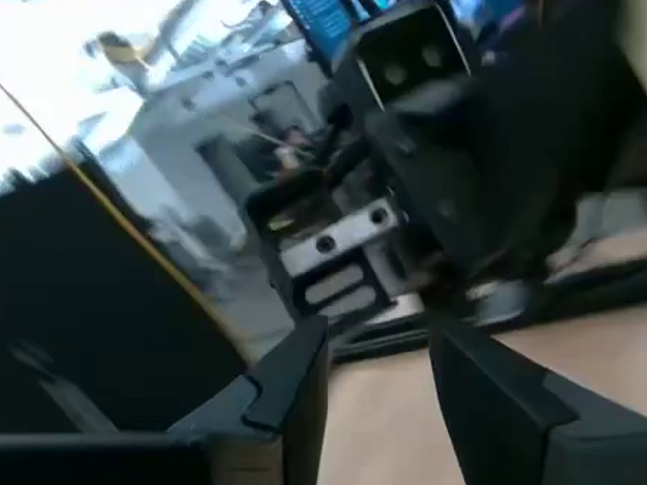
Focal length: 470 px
From where the camera stands, is the spot at (42, 96) or the spot at (483, 417) closer?
spot at (483, 417)
Work out how far the spot at (468, 170) is from the camera's viewpoint. (Unit: m) Roughly is fine. Number only.
0.14
Camera-to-spot at (30, 418) range in m? Roughly is fine. Number only.
1.84
